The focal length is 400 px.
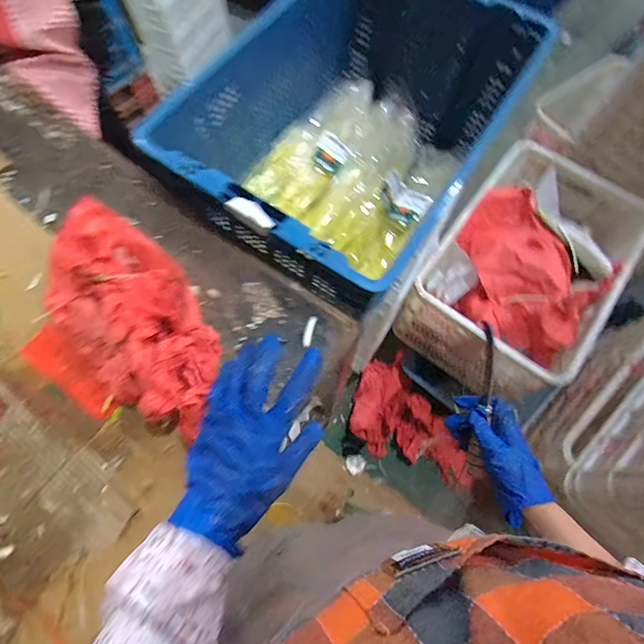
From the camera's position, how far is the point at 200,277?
52.4 cm

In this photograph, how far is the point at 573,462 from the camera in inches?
33.59

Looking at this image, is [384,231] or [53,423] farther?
[384,231]

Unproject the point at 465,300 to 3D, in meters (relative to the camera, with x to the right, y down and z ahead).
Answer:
(0.384, -0.058, 1.067)

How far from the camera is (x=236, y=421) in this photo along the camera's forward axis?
0.35 m

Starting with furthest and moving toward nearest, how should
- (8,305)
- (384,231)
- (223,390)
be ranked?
(384,231)
(8,305)
(223,390)

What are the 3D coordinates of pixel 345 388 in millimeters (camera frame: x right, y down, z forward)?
(78, 215, 1285)

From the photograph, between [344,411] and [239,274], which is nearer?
[239,274]

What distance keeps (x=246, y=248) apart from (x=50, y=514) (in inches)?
14.55

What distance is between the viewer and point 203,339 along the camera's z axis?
42.4 cm

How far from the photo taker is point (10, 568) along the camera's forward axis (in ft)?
1.27

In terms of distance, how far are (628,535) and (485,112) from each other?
34.60 inches

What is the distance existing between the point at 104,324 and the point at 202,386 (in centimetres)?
13.3

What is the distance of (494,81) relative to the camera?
734mm

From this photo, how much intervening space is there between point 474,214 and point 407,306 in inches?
11.67

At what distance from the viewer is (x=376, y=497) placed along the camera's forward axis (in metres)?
1.19

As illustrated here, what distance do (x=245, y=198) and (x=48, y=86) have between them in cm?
49.0

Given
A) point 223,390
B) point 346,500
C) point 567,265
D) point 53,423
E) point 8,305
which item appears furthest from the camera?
point 346,500

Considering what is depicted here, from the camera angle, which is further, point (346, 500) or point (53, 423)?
point (346, 500)

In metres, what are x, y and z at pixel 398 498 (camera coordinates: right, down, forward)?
(0.230, 0.527, 1.187)

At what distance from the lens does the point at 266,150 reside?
0.79 meters

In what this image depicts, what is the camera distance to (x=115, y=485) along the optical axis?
41.8 cm

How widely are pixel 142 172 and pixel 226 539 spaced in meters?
0.53
